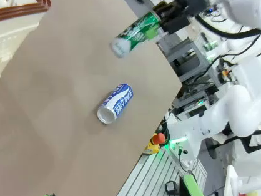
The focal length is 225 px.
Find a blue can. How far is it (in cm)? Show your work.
Pixel: (114, 103)
Opposite edges: (107, 97), (123, 110)
Apparent span = sqrt((123 - 107)^2 + (110 - 97)^2) = 21 px
Real span: about 5.0 cm
Depth = focal length * real span / apparent span = 225 * 5.0 / 21 = 53.6 cm
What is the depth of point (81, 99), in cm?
52.5
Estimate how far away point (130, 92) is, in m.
0.595
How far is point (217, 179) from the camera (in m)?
2.699
